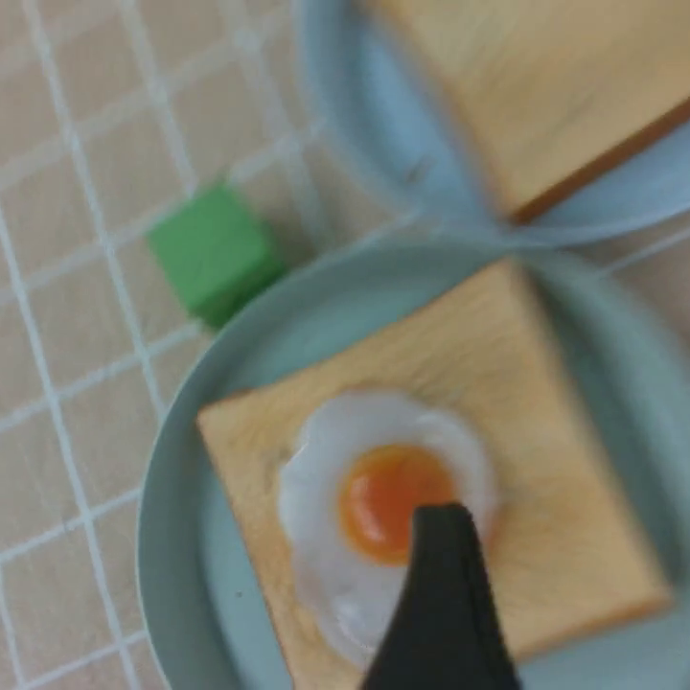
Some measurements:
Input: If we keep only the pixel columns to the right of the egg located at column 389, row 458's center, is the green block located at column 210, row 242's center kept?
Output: no
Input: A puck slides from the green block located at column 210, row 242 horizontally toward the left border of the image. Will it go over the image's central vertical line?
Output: no
